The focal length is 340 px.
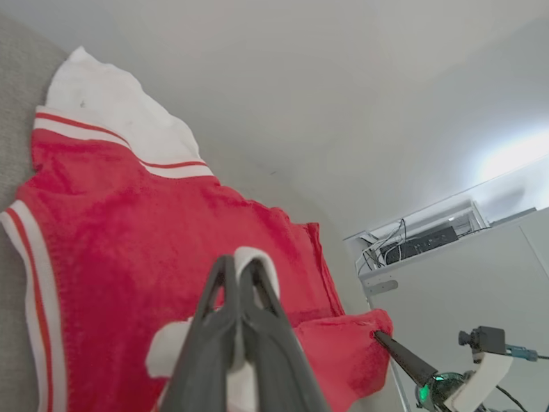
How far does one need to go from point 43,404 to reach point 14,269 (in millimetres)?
64

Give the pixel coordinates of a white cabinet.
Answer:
[489, 307]

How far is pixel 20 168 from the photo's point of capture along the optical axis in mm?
178

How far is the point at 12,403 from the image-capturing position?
13.0cm

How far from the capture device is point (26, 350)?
14.3 cm

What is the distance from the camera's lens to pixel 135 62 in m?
0.459

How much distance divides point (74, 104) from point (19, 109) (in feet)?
0.142

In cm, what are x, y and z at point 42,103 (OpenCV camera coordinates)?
(-15.4, -6.9, 21.2)

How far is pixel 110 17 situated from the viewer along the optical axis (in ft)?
1.292

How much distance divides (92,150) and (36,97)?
48 mm

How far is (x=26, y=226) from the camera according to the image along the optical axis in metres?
0.161

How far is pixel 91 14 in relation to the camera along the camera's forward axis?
1.255ft

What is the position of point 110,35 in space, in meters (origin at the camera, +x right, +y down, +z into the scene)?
(-0.204, -0.215, 0.412)

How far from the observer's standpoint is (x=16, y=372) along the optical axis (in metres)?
0.136
